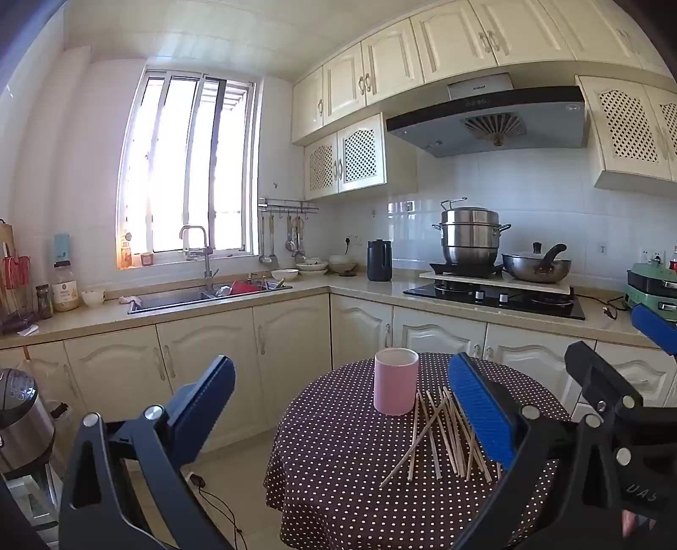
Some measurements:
Of the cup at pixel (x=396, y=381) and the spot at (x=345, y=358), the one farther from the camera is the spot at (x=345, y=358).
From the lens, the spot at (x=511, y=211) is about 112.0 centimeters away.
In this image, the depth of the spot at (x=327, y=89) is roughly 137.8 centimeters.
The spot at (x=166, y=424) is at a depth of 6.3 centimeters.
The additional distance from the camera to the spot at (x=410, y=170), beyond the spot at (x=481, y=205), is 20.9 centimeters.
